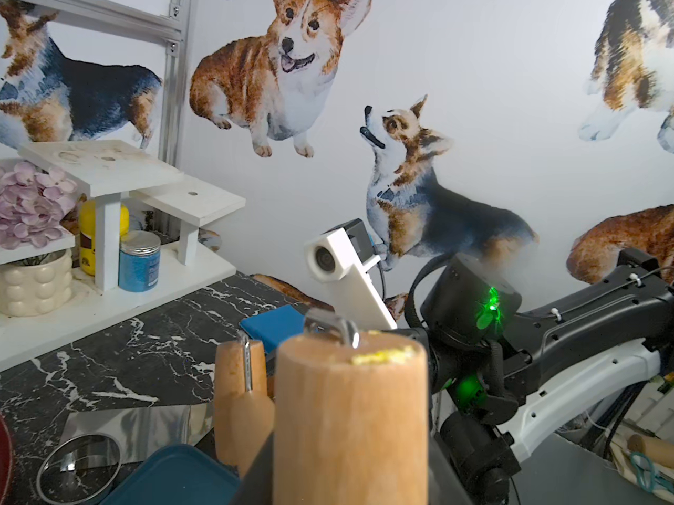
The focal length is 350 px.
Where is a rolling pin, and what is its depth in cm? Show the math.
Position in the image: (350, 487)
Endpoints: (274, 439), (428, 441)
Apparent size = sqrt((428 - 274)^2 + (441 - 439)^2) = 154 px
True size: about 3.1 cm
Distance from the camera = focal length * true size / apparent size = 350 * 3.1 / 154 = 7.0 cm
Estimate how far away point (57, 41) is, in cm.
54.5
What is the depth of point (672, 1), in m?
0.49
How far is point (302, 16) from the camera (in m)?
0.66
